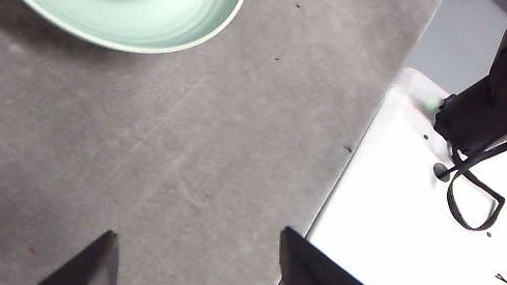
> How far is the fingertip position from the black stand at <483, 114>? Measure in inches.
about 16.1 in
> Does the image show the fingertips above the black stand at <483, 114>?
no
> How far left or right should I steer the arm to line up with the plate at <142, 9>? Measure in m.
0.051 m to the left
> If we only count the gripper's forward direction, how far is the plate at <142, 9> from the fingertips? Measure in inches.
about 12.1 in
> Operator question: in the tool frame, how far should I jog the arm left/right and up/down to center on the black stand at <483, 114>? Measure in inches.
10.2 in to the right and 2.7 in down
